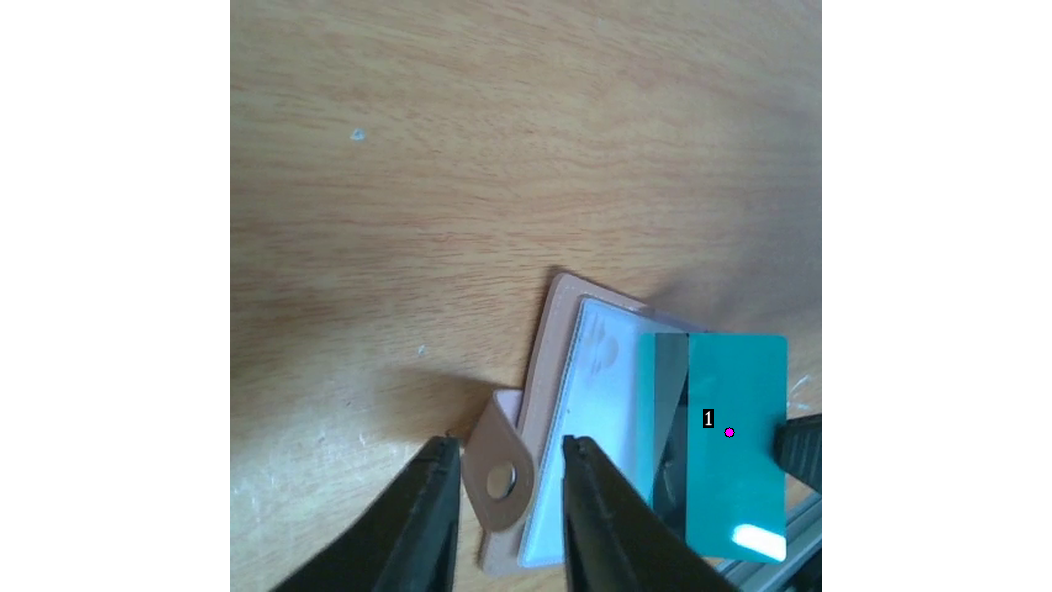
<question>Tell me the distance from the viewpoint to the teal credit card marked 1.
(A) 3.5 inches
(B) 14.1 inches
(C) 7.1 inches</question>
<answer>C</answer>
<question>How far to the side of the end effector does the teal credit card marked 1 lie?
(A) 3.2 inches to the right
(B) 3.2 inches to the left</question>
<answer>A</answer>
